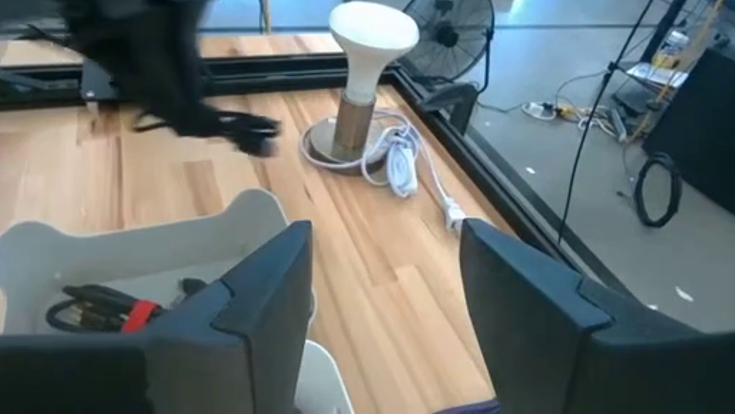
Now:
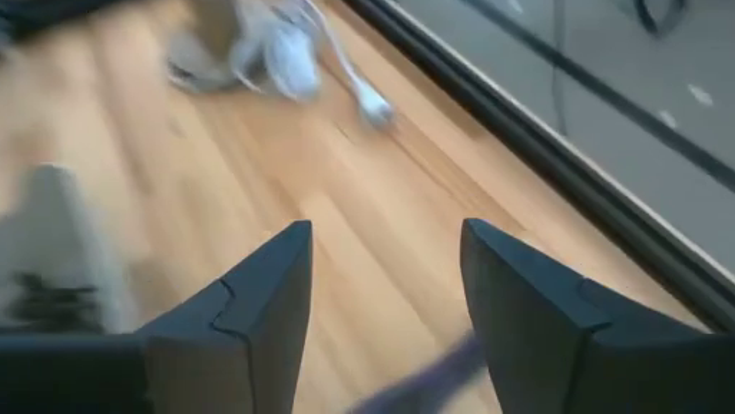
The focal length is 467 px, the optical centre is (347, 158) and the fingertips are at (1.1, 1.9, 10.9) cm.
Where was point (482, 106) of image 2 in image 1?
[534, 236]
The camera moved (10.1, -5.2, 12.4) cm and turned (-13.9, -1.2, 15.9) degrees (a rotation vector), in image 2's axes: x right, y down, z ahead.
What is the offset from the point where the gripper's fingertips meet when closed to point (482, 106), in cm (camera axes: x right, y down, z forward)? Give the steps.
Same point in image 1: (534, 236)
Lens distortion: small
With the camera's turn undone = (534, 236) rotated by (13.9, 1.2, -15.9) degrees = (545, 67)
Disparity in x = 545 - 482 = 63 px
Pixels from centre = 545 - 347 = 198 px
Depth = (focal length * move right - pixels from centre * move ahead) / disparity = (467 * 10.1 - 198 * 12.4) / 63 = (4716.7 - 2455.2) / 63 = 2261.5 / 63 = 35.9 cm
Right of the camera = (x - centre x) * depth / focal length = (482 - 347) * 35.9 / 467 = 10.4 cm
Down from the camera = (y - centre y) * depth / focal length = (106 - 158) * 35.9 / 467 = -4.0 cm
From the fingertips = (right, down, depth) - fingertips = (10.4, -4.0, 35.9) - (1.1, 1.9, 10.9) = (9.3, -5.9, 25.0) cm
If I closed now, would that point be between the fingertips? no
